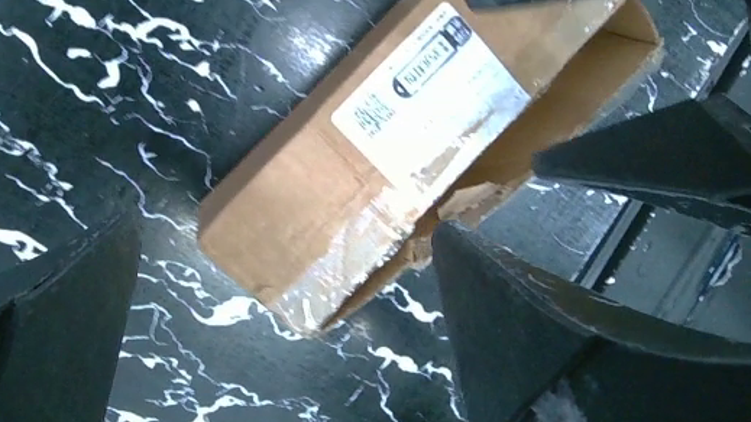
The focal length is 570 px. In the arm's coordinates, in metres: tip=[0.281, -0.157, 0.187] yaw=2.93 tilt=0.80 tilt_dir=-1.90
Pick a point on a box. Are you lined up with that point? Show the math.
Box: at (424, 127)
Where the gripper would land if lowered vertically: (261, 182)
Offset right in the picture: about 0.074 m
Offset up in the picture: about 0.025 m
Picture right, in the arm's axes = (cos(yaw), sin(yaw)) = (cos(2.93), sin(2.93)) = (-0.978, 0.210)
Picture up, in the arm's axes = (-sin(yaw), cos(yaw)) = (-0.210, -0.978)
Move = offset right * picture right + offset up * picture up = 0.074 * (-0.978, 0.210) + 0.025 * (-0.210, -0.978) = (-0.078, -0.009) m
Target = tip + move = (0.281, -0.157) + (-0.078, -0.009) = (0.203, -0.166) m
Distance to move = sqrt((-0.078)^2 + (-0.009)^2) = 0.079 m
Lined up (within 0.02 m)? 0.079 >= 0.02, so no
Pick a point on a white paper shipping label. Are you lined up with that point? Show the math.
White paper shipping label: at (440, 98)
Where the gripper would land if lowered vertically: (261, 182)
Offset right in the picture: about 0.082 m
Offset up in the picture: about 0.039 m
Picture right, in the arm's axes = (cos(yaw), sin(yaw)) = (cos(2.93), sin(2.93)) = (-0.978, 0.210)
Picture up, in the arm's axes = (-sin(yaw), cos(yaw)) = (-0.210, -0.978)
Move = offset right * picture right + offset up * picture up = 0.082 * (-0.978, 0.210) + 0.039 * (-0.210, -0.978) = (-0.088, -0.021) m
Target = tip + move = (0.281, -0.157) + (-0.088, -0.021) = (0.193, -0.178) m
Distance to move = sqrt((-0.088)^2 + (-0.021)^2) = 0.090 m
Lined up (within 0.02 m)? 0.090 >= 0.02, so no
